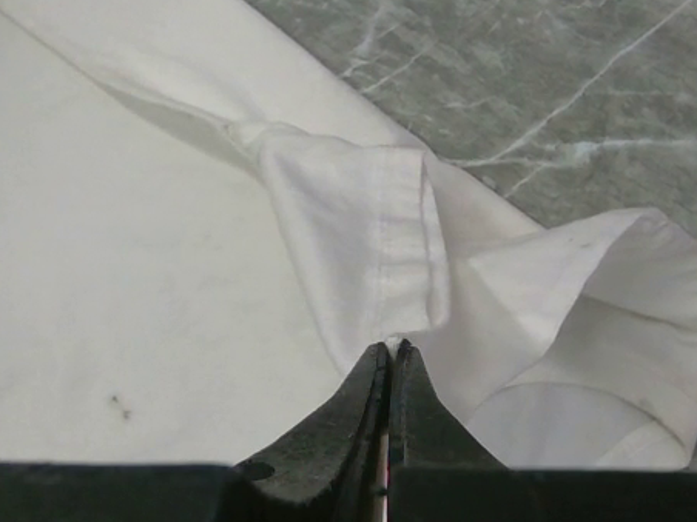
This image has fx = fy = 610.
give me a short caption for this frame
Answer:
A dark gripper with its tips at the folds of a white garment on a grey veined surface.
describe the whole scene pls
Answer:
A white garment, probably a shirt, is spread over most of the view with its fabric folded and bunched toward the right. A grey surface with pale veins shows at the top right. Dark gripper jaws come up from the bottom, their tips together at the cloth, and there's a small dark mark on the fabric at lower left.
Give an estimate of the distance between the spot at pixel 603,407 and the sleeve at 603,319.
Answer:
Around 4.8 cm.
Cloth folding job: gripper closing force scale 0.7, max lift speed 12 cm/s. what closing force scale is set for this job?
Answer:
The closing force scale is set to 0.7.
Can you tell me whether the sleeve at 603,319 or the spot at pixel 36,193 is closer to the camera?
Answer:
The sleeve at 603,319.
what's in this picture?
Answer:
A white cloth garment lies on a grey marbled surface, with the dark jaws of a gripper reaching in from the bottom edge.
